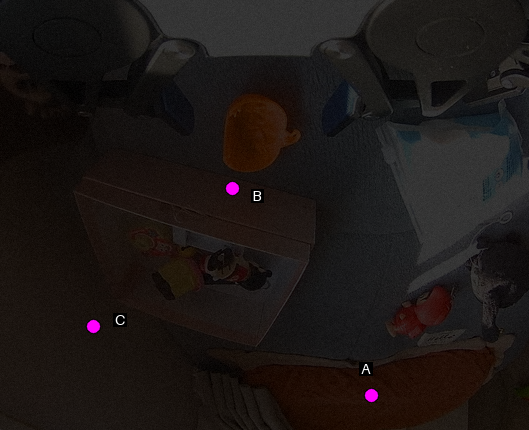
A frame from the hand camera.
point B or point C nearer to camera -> Point B
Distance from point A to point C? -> 21.2 in
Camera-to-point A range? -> 17.7 in
